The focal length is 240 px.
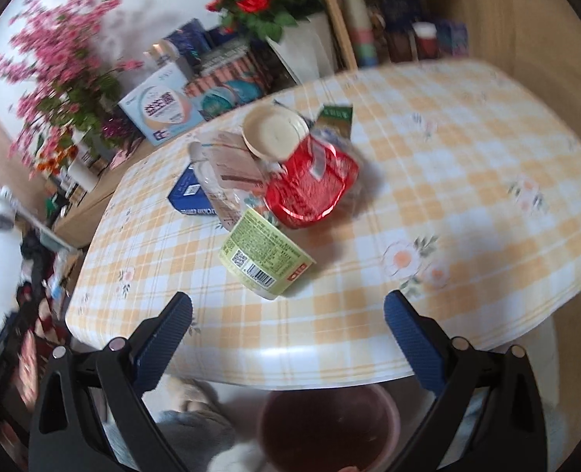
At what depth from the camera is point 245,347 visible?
0.22 meters

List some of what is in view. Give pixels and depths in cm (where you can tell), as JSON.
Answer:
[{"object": "blue coffee box", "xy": [190, 200], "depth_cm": 32.5}, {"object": "green paper cup", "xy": [266, 256], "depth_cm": 19.1}, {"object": "dark red bin", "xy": [328, 429]}, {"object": "cream lid", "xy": [275, 134], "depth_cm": 30.8}, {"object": "clear plastic wrapper", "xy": [231, 180]}, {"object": "crumpled red wrapper", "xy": [312, 188], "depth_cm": 24.1}]

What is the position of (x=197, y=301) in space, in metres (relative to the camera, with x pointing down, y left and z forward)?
(0.082, 0.115, 0.275)

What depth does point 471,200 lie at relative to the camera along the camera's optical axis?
0.702 ft

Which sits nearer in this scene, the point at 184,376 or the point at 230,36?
the point at 184,376

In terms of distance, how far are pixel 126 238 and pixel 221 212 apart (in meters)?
0.32

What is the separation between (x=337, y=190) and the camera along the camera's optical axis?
21.5 cm

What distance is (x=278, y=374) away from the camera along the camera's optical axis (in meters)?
0.21

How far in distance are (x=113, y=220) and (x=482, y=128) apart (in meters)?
0.82

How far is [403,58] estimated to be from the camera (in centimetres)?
46.6

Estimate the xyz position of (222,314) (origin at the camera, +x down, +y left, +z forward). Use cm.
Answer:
(9.0, 7.7, 25.4)

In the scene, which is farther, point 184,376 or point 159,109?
point 159,109

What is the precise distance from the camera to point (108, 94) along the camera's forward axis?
0.72 m

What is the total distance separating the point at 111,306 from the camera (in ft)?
1.10

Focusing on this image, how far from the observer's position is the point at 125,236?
1.420ft

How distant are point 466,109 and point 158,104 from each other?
2.704ft

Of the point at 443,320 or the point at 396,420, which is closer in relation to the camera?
the point at 443,320
